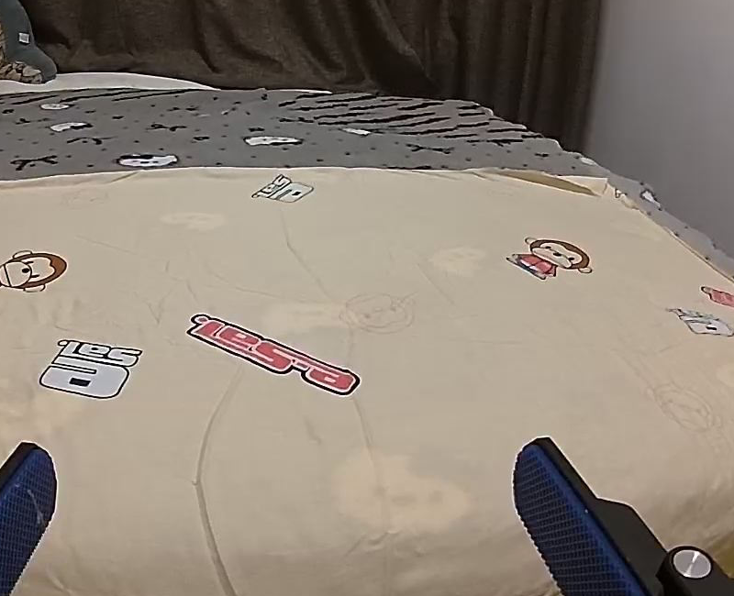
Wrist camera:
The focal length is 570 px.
Operator: Locate a cream cartoon-print cover with one point.
Robot: (287, 358)
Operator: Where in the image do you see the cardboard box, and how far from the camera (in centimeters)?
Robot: There isn't a cardboard box in this view.
Operator: Please give distance of the surface at (233, 222) from the surface at (447, 298). Use a full sentence.
Robot: The direct distance between the surface at (233, 222) and the surface at (447, 298) works out to 25.9cm.
Operator: Determine the distance from the surface at (457, 564) to the surface at (279, 448). Use a full sentence.
Robot: Measured point to point, the surface at (457, 564) and the surface at (279, 448) are 12.8cm apart.
